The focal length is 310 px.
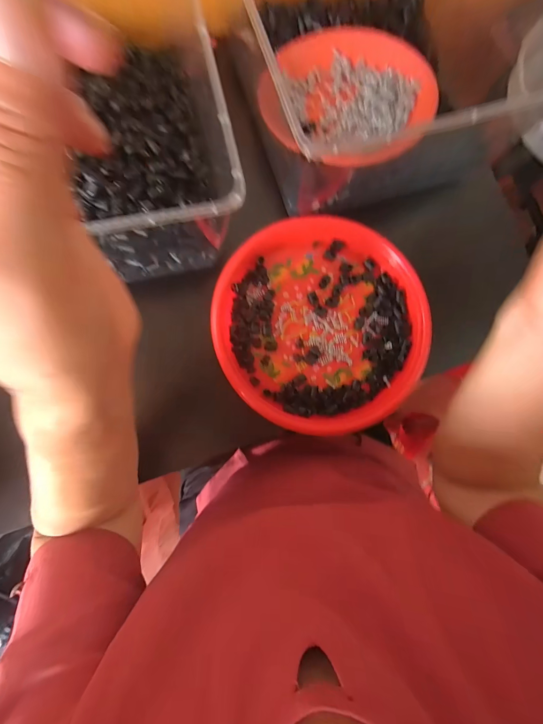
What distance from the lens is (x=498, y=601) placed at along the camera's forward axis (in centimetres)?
18.1

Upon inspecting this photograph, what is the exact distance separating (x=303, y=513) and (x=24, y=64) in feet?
1.009

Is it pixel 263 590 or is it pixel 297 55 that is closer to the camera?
pixel 263 590

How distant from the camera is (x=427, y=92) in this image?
0.353 meters

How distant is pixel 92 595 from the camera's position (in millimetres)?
211

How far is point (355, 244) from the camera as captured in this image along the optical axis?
0.376 meters

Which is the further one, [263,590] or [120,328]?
[263,590]

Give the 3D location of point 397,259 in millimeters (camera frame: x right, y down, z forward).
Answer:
(148, -120, 366)

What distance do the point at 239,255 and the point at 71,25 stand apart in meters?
0.265

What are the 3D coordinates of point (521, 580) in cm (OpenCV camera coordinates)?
(15.4, 13.5, 19.2)

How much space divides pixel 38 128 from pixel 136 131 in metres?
0.300

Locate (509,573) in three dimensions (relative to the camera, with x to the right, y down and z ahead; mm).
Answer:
(152, 135, 198)

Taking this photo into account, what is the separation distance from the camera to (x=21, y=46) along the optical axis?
0.063 metres

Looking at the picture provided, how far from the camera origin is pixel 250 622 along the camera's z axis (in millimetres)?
195

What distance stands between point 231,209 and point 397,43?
356mm

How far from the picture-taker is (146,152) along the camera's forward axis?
30.3 centimetres

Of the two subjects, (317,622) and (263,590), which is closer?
(317,622)

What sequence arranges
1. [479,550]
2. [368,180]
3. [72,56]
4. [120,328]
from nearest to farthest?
[72,56]
[120,328]
[479,550]
[368,180]

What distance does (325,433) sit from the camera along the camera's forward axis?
33.8 cm

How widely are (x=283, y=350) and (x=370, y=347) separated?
0.101 m

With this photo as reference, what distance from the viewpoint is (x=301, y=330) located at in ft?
1.191

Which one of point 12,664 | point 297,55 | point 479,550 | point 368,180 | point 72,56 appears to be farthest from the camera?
point 297,55

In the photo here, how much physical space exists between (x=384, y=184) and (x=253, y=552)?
0.384 meters
